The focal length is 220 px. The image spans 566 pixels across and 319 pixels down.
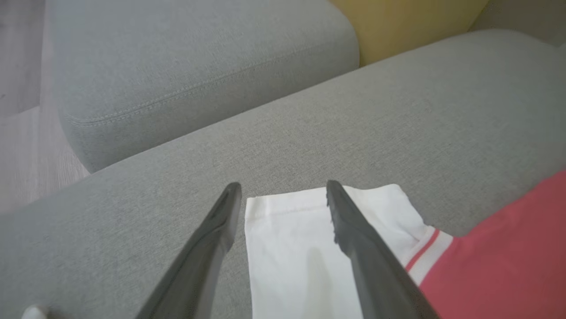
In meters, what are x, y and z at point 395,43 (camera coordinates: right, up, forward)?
(0.234, 0.263, 0.442)

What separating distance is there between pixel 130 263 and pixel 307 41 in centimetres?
40.3

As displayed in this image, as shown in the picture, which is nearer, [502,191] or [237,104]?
[502,191]

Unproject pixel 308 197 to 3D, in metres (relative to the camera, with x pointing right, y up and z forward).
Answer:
(0.022, -0.024, 0.183)

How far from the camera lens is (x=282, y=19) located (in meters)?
0.382

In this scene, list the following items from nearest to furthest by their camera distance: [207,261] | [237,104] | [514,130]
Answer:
[207,261], [514,130], [237,104]

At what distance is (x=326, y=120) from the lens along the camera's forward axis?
0.242m

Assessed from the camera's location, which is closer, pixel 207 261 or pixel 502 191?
pixel 207 261

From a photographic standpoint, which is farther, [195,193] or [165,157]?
[165,157]

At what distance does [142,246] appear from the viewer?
168mm

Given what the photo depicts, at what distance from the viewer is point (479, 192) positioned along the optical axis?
0.189 meters

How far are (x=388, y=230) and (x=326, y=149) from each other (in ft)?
0.303

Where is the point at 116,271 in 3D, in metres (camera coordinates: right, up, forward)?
(-0.125, -0.077, 0.158)

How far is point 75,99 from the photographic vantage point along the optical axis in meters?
0.296

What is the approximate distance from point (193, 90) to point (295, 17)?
232 mm

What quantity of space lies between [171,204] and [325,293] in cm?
14.5

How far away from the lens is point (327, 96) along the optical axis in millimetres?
275

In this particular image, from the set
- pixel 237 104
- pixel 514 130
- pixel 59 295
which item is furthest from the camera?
pixel 237 104

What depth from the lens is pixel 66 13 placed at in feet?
1.298

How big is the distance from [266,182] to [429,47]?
1.232 feet

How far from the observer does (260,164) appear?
0.685 feet

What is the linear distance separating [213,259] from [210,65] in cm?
33.4

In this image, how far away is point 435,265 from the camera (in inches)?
6.07
